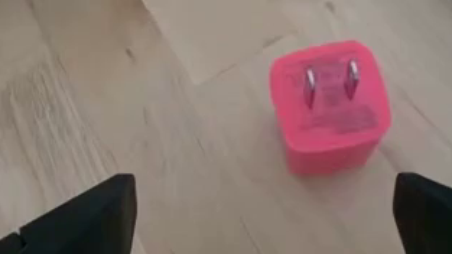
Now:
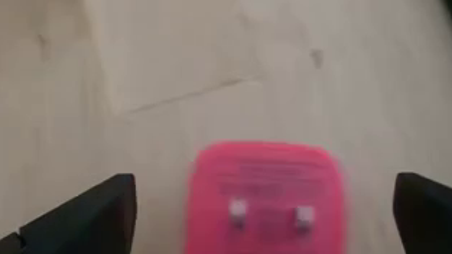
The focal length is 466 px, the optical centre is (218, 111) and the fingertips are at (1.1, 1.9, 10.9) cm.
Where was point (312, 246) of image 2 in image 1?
[363, 96]
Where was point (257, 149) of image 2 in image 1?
[308, 53]
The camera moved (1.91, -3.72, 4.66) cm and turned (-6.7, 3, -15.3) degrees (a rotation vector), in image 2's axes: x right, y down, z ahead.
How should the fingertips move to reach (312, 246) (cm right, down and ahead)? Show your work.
Same point in image 1: (363, 96)
Lens distortion: small
Corrected for the turn = (363, 96) rotated by (6.7, -3, 15.3) degrees = (344, 78)
Shift in y = 78 - 246 = -168 px
Pixels from centre = 78 - 111 = -33 px
Depth = (focal length × move down - pixels from centre × move ahead) / shift = (466 × (-3.72) - (-33) × 4.66) / (-168) = (-1733.52 - (-153.78)) / (-168) = -1579.74 / (-168) = 9.4 cm
Right of the camera = (x - centre x) × depth / focal length = (312 - 218) × 9.4 / 466 = 1.9 cm
Down from the camera = (y - centre y) × depth / focal length = (246 - 111) × 9.4 / 466 = 2.7 cm
From the fingertips = (right, down, depth) - fingertips = (1.9, 2.7, 9.4) - (1.1, 1.9, 10.9) = (0.8, 0.8, -1.5) cm
Between the fingers? yes
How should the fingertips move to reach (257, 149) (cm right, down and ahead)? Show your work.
Same point in image 1: (308, 53)
Lens distortion: small
Corrected for the turn = (308, 53) rotated by (6.7, -3, 15.3) degrees = (304, 21)
Shift in y = 21 - 149 = -128 px
Pixels from centre = 21 - 111 = -90 px
Depth = (focal length × move down - pixels from centre × move ahead) / shift = (466 × (-3.72) - (-90) × 4.66) / (-128) = (-1733.52 - (-419.4)) / (-128) = -1314.12 / (-128) = 10.3 cm
Right of the camera = (x - centre x) × depth / focal length = (257 - 218) × 10.3 / 466 = 0.9 cm
Down from the camera = (y - centre y) × depth / focal length = (149 - 111) × 10.3 / 466 = 0.8 cm
From the fingertips = (right, down, depth) - fingertips = (0.9, 0.8, 10.3) - (1.1, 1.9, 10.9) = (-0.2, -1.1, -0.6) cm
Between the fingers? maybe
